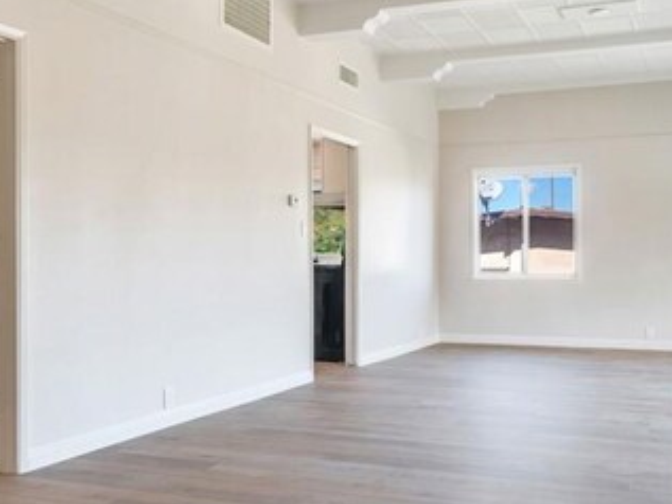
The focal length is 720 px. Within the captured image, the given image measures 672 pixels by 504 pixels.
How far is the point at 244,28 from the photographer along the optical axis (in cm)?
544

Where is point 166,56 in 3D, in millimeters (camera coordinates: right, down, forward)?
(-1040, -1230, 4701)

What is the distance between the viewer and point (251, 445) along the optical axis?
4152mm

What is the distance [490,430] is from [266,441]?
135 cm

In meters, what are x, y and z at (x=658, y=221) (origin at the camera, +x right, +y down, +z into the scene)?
(3.71, -0.36, 7.85)

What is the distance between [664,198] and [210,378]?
5559 millimetres

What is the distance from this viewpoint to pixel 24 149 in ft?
12.5

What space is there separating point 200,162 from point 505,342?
498 cm

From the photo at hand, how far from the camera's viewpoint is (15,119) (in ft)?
12.4

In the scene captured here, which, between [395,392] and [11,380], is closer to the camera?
[11,380]

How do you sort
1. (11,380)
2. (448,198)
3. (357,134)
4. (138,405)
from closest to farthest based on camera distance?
(11,380) < (138,405) < (357,134) < (448,198)

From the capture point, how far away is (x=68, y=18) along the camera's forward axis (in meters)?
4.05

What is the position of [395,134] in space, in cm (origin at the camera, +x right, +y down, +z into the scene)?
(68, -129, 787)

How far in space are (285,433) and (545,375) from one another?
2848mm

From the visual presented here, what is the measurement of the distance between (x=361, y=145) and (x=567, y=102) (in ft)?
9.44

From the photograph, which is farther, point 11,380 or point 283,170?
point 283,170

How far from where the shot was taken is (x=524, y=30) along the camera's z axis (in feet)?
21.2

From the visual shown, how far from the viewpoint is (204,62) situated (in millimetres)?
5030

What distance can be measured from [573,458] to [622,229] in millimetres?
5079

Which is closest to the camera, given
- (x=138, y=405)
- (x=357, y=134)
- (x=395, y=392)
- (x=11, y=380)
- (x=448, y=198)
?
(x=11, y=380)

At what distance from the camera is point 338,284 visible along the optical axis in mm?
7523

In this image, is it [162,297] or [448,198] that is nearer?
[162,297]

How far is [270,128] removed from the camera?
5.70 metres
